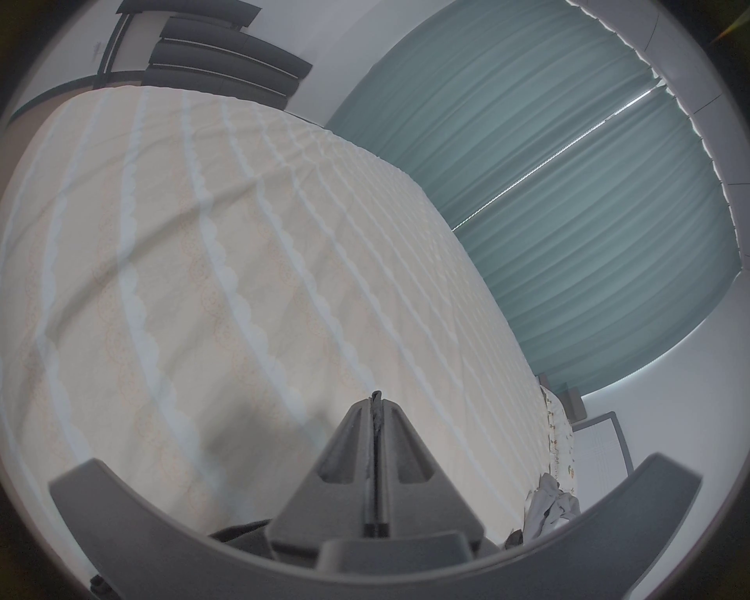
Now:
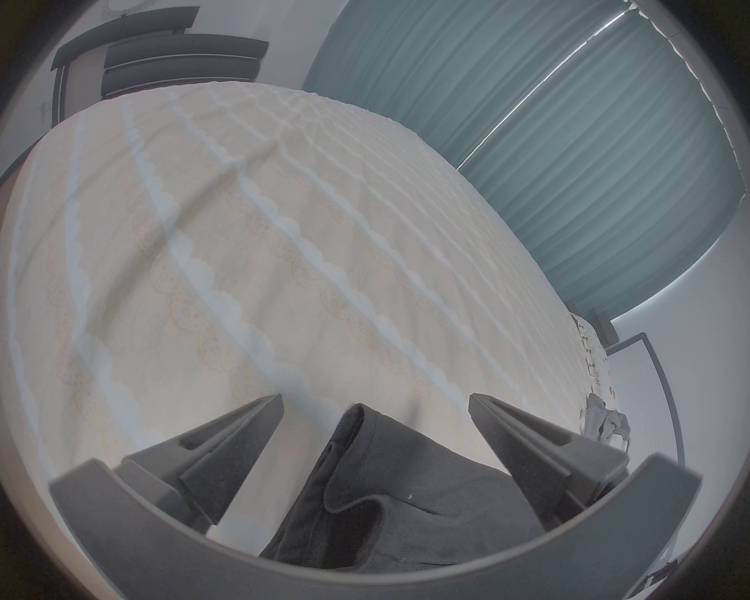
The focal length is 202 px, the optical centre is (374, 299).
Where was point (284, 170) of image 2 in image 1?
[251, 214]
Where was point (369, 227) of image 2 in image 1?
[315, 290]
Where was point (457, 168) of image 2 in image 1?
[453, 228]
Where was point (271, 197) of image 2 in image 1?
[223, 244]
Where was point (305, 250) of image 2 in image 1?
[235, 308]
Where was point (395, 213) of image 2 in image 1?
[354, 275]
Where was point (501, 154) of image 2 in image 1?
[498, 223]
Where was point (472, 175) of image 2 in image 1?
[466, 238]
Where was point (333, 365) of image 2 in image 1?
[225, 426]
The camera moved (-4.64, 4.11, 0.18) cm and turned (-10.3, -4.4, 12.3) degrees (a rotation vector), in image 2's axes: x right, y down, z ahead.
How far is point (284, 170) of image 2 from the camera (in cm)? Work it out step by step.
Same point in image 1: (251, 214)
Lens distortion: too large to triangulate
Estimated depth ≈ 18.6 cm
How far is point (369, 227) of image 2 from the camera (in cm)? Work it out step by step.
Same point in image 1: (315, 290)
Lens distortion: small
With the camera's turn undone = (315, 290) rotated by (10.3, 4.4, -12.3) degrees = (326, 265)
Disparity in x = 326 − 369 = -43 px
Pixels from centre = 326 − 374 = -48 px
Depth = (focal length × move right − pixels from centre × move ahead) / disparity = (202 × (-4.64) − (-48) × 0.18) / (-43) = (-937.28 − (-8.64)) / (-43) = -928.64 / (-43) = 21.6 cm
